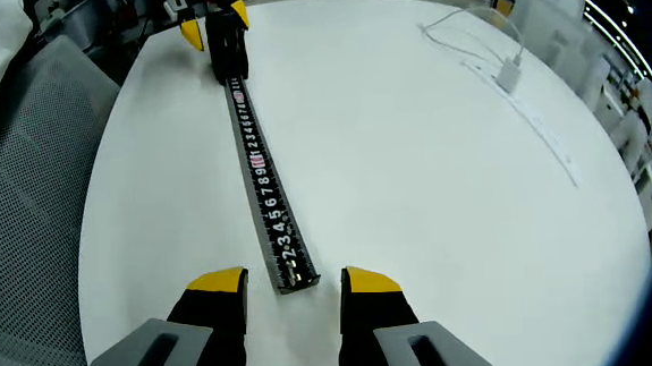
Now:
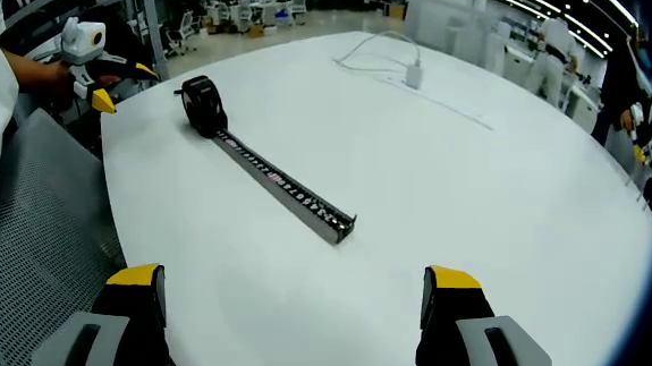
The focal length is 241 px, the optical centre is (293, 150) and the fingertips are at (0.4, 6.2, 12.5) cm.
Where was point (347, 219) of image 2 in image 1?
[310, 271]
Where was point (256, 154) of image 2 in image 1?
[256, 119]
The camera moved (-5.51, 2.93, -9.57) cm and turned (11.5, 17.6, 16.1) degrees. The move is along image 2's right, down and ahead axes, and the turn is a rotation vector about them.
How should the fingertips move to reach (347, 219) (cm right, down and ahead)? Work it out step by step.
In image 1: (310, 271)
Lens distortion: small
Without the rotation = (310, 271) rotated by (-11.5, -17.6, -16.1) degrees = (279, 339)
Shift in y = 339 - 219 = 120 px
Pixels from centre = 339 - 150 = 189 px
Depth = (focal length * move down - pixels from centre * move ahead) / shift = (241 * 2.93 - 189 * (-9.57)) / 120 = (706.13 - (-1808.73)) / 120 = 2514.86 / 120 = 21.0 cm
Right of the camera ~ 4.9 cm
Down from the camera ~ 6.4 cm
From the fingertips = (right, down, depth) - fingertips = (4.9, 6.4, 21.0) - (0.4, 6.2, 12.5) = (4.5, 0.2, 8.5) cm
Between the fingers? no
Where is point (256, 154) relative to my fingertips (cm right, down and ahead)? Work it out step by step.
In image 1: (256, 119)
Lens distortion: small
Without the rotation = (256, 119) rotated by (-11.5, -17.6, -16.1) degrees = (174, 191)
Shift in x = 174 - 256 = -82 px
Pixels from centre = 174 - 293 = -119 px
Depth = (focal length * move right - pixels from centre * move ahead) / shift = (241 * (-5.51) - (-119) * (-9.57)) / (-82) = (-1327.91 - 1138.83) / (-82) = -2466.74 / (-82) = 30.1 cm
Right of the camera = (x - centre x) * depth / focal length = (256 - 293) * 30.1 / 241 = -4.6 cm
Down from the camera = (y - centre y) * depth / focal length = (154 - 150) * 30.1 / 241 = 0.5 cm
From the fingertips = (right, down, depth) - fingertips = (-4.6, 0.5, 30.1) - (0.4, 6.2, 12.5) = (-5.0, -5.7, 17.6) cm
Between the fingers? no
